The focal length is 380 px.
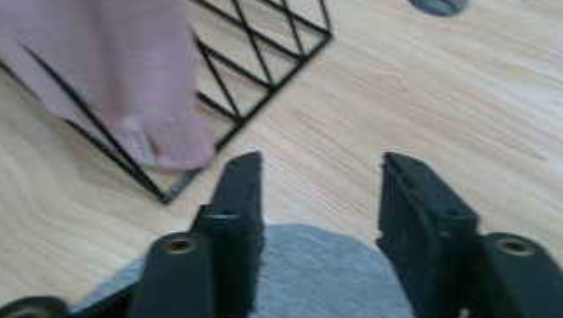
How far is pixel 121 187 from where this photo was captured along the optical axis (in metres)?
0.210

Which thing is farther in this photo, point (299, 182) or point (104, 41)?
point (299, 182)

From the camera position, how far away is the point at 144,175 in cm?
20.9

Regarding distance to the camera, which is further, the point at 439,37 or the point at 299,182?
the point at 439,37

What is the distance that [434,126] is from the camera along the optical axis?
232mm

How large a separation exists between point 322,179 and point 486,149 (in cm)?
10.2

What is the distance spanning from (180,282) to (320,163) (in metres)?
0.163

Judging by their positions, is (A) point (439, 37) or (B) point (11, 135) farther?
(A) point (439, 37)

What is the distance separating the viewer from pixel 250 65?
250 mm

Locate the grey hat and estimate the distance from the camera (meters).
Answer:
(322, 299), 0.178 meters

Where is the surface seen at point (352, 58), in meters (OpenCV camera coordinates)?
(0.048, -0.068, 0.257)

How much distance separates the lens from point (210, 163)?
218 mm

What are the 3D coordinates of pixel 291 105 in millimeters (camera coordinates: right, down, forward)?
(6, -33, 237)

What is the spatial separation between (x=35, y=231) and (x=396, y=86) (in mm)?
225

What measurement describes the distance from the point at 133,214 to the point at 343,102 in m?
0.140

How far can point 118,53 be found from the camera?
0.158m

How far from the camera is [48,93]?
0.178 meters

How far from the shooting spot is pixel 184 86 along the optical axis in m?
0.180
